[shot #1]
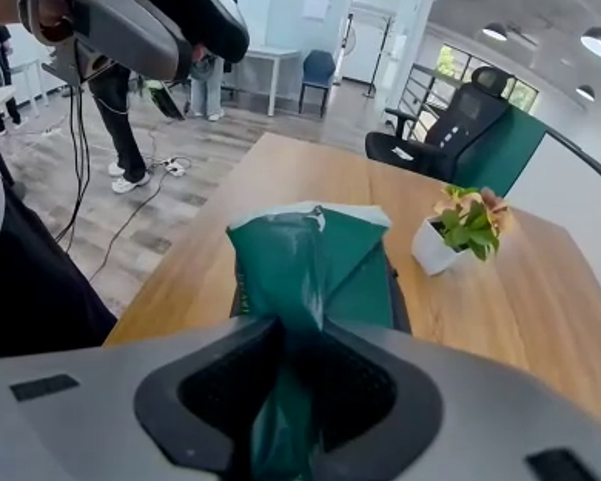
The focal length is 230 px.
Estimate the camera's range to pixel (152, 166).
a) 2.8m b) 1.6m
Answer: b
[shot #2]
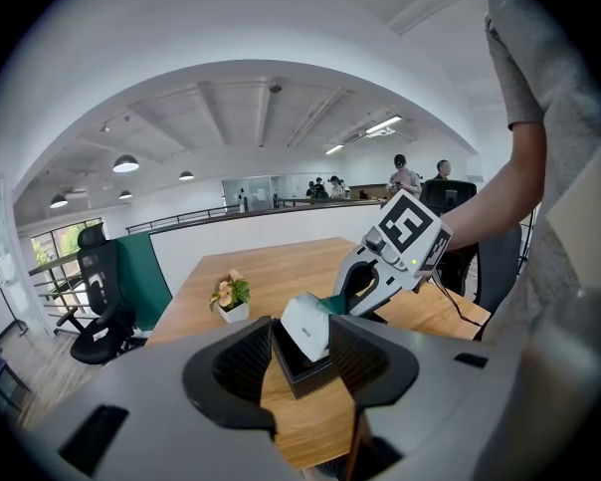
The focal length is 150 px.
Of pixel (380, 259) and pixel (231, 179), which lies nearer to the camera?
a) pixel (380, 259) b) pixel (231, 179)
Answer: a
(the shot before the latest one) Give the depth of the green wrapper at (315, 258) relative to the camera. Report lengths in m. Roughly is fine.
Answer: 0.1m
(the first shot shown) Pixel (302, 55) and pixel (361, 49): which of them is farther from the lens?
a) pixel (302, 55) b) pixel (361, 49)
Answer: b
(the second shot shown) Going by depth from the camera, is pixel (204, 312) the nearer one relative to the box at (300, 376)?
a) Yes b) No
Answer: b
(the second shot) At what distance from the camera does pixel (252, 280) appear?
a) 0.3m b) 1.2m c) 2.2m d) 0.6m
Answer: d
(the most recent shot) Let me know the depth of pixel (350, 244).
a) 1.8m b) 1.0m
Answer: b
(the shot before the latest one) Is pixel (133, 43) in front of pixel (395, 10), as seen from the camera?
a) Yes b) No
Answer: a
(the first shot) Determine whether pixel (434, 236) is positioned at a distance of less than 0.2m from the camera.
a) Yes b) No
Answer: b
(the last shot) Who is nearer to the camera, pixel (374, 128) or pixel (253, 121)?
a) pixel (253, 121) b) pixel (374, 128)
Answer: b
